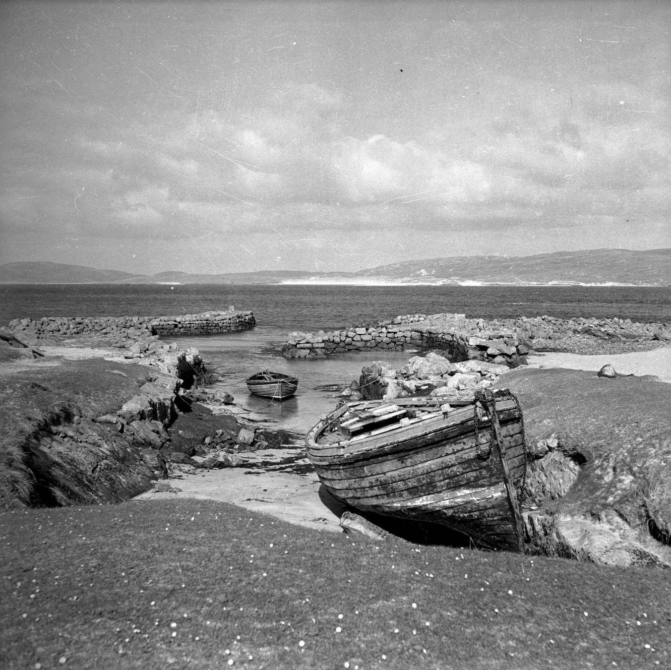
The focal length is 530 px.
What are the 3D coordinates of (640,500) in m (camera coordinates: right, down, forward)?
(6.29, 3.42, 10.85)

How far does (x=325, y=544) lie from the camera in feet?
31.8

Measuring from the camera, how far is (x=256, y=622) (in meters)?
7.06

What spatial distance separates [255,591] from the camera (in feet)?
25.7

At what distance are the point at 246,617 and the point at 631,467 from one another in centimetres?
923

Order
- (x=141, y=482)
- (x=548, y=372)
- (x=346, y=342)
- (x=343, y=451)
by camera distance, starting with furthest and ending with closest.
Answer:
(x=346, y=342)
(x=548, y=372)
(x=141, y=482)
(x=343, y=451)

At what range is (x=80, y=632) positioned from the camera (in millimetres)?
6531

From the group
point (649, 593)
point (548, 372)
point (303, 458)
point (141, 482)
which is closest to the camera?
point (649, 593)

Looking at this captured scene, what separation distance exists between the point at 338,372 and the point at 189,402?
16493 mm

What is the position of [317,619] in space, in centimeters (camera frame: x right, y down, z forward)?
(-24, 391, 723)

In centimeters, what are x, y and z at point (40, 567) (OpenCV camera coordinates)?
(-449, 353, 800)

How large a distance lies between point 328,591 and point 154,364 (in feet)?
77.8

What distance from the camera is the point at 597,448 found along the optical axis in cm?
1309

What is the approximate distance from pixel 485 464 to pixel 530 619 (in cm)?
413

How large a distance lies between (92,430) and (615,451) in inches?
600

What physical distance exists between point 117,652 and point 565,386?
17.1m

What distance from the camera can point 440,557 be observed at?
9398 millimetres

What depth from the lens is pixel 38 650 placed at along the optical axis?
6148mm

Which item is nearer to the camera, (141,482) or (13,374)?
(141,482)

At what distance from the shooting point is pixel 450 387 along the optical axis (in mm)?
25500

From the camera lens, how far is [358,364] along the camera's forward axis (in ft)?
146

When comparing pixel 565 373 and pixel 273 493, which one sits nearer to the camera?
pixel 273 493
